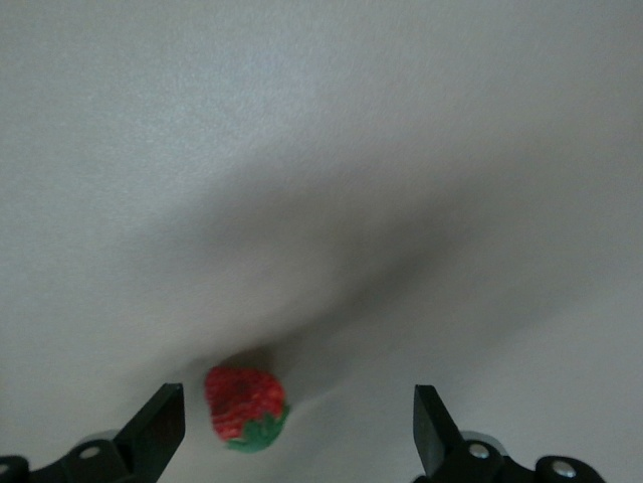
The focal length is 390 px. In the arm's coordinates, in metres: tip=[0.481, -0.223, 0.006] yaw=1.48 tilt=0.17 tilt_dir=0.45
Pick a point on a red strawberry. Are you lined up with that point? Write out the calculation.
Red strawberry: pixel (248, 410)
Going straight down, the gripper lands at: (299, 376)
Gap right in the image ≈ -0.021 m
Gap up in the image ≈ 0.000 m
Image right, in the arm's axes = (cos(yaw), sin(yaw)) = (cos(1.48), sin(1.48)) = (0.091, 0.996)
Image up, in the arm's axes = (-sin(yaw), cos(yaw)) = (-0.996, 0.091)
Move = gap right * image right + gap up * image up = -0.021 * (0.091, 0.996) + 0.000 * (-0.996, 0.091) = (-0.002, -0.021) m
Goal = tip + move = (0.481, -0.223) + (-0.002, -0.021) = (0.479, -0.244) m
Distance to move = sqrt((-0.002)^2 + (-0.021)^2) = 0.021 m
Lined up (within 0.02 m)? 0.021 >= 0.02, so no
